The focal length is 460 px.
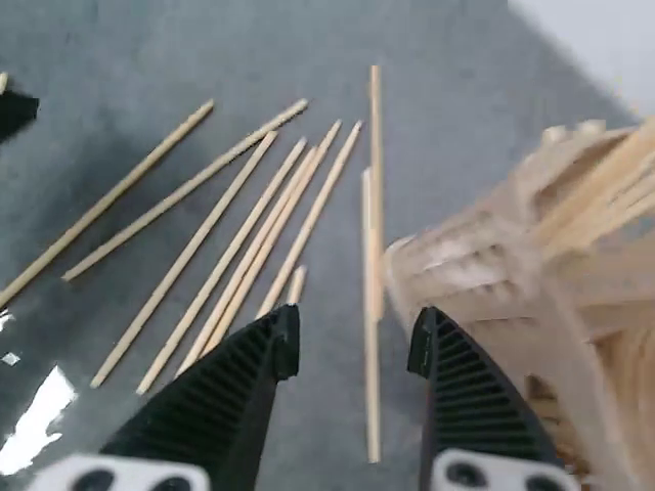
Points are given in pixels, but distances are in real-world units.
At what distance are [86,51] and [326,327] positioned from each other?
246 millimetres

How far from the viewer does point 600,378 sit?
0.503 ft

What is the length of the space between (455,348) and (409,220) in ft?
0.76

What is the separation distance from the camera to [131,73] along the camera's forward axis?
0.32 m

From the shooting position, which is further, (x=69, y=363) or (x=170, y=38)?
(x=170, y=38)

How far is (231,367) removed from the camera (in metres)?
0.10

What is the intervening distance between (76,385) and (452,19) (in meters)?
0.40

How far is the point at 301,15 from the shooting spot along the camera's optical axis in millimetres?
364

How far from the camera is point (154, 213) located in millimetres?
293

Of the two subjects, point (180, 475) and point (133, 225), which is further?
point (133, 225)

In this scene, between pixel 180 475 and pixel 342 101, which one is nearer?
pixel 180 475

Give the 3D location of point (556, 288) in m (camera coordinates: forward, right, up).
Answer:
(0.164, 0.077, -0.015)

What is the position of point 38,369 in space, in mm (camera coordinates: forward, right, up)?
(257, -166, -69)

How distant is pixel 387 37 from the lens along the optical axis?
37.9 cm

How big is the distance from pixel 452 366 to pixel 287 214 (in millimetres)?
223

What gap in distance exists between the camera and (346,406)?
11.48 inches

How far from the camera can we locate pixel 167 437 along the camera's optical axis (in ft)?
0.27
